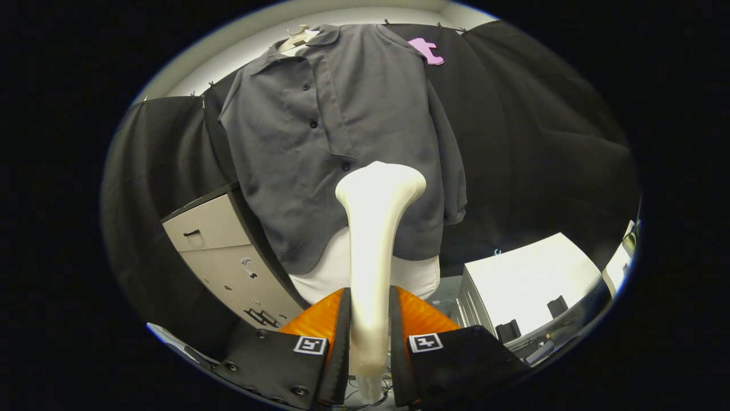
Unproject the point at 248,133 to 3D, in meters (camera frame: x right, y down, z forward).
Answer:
(-0.254, -0.192, 0.300)

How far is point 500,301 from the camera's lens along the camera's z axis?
388mm

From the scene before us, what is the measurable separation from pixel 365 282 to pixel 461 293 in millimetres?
668

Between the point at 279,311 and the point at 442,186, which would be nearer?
the point at 442,186

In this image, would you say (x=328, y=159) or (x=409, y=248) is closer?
(x=328, y=159)

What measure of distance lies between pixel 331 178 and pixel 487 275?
22.76 inches

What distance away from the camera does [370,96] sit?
26.3 centimetres

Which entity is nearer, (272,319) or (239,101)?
(239,101)

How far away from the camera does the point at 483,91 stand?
0.677 meters

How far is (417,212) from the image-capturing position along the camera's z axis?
1.022 ft

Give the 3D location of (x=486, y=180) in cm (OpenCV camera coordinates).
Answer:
(67.0, -21.6, 90.6)

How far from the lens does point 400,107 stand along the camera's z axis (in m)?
0.253

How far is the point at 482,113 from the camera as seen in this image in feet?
2.457

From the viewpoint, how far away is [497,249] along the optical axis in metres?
1.136

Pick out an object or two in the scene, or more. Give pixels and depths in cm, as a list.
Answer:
- cream-white garment steamer (373, 238): 14.1 cm
- beige drawer cabinet (223, 256): 43.8 cm
- white mannequin torso (416, 277): 37.3 cm
- dark grey button-up shirt (342, 149): 29.7 cm

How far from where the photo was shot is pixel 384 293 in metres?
0.121

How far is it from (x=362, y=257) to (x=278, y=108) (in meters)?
0.358

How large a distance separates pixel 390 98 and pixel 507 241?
4.451ft
